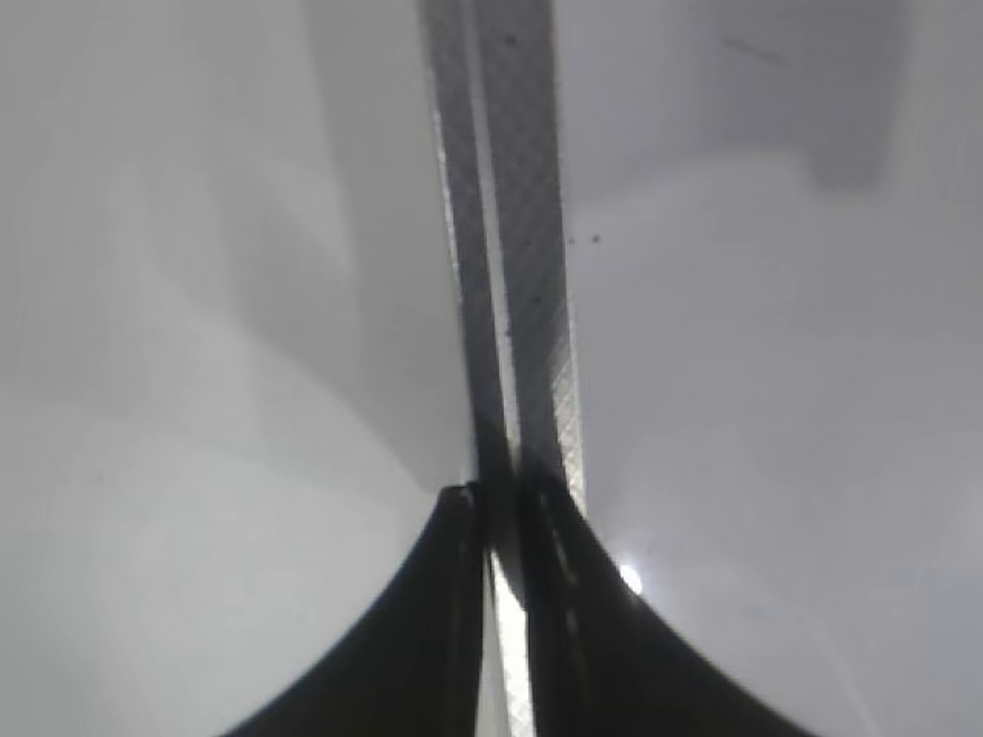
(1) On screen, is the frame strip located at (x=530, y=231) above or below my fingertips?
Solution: above
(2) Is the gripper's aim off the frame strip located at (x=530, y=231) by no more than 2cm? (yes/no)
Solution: no
